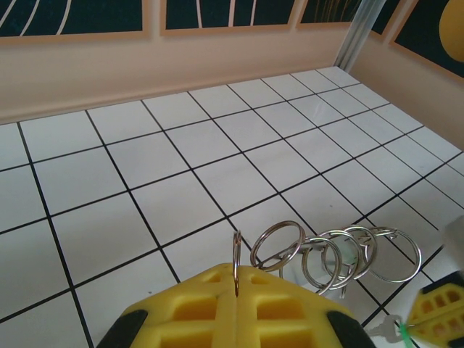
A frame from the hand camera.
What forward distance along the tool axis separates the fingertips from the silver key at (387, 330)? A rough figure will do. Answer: About 12 cm.
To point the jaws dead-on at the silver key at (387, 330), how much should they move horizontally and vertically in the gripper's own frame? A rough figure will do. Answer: 16 cm to the right / 19 cm down.
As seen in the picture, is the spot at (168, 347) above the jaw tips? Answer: No.
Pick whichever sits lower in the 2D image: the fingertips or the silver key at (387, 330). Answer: The silver key at (387, 330).
